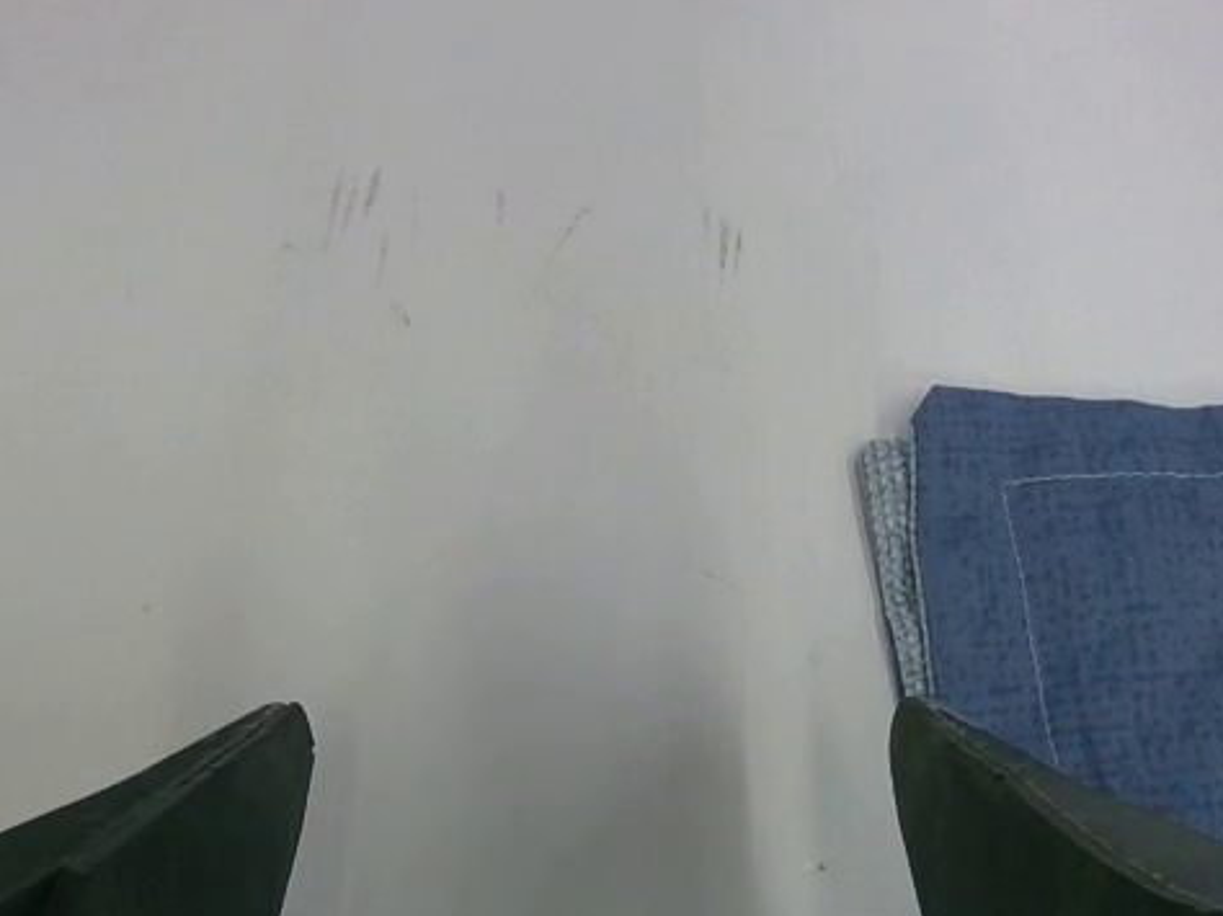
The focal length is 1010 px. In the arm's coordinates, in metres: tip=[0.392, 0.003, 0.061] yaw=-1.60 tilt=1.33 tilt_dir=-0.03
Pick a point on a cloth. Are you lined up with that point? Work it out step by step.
Cloth: pixel (1162, 587)
Going straight down, the gripper lands at: (594, 807)
Offset right in the image ≈ 0.114 m
Offset up in the image ≈ 0.042 m
Image right, in the arm's axes = (cos(yaw), sin(yaw)) = (cos(-1.60), sin(-1.60)) = (-0.029, -1.000)
Image up, in the arm's axes = (-sin(yaw), cos(yaw)) = (1.000, -0.029)
Move = offset right × image right + offset up × image up = 0.114 × (-0.029, -1.000) + 0.042 × (1.000, -0.029) = (0.039, -0.115) m
Target = tip + move = (0.392, 0.003) + (0.039, -0.115) = (0.431, -0.112) m
Length of the move = √(0.039² + (-0.115)²) = 0.121 m
Lined up (within 0.02 m)? 0.121 ≥ 0.02, so no
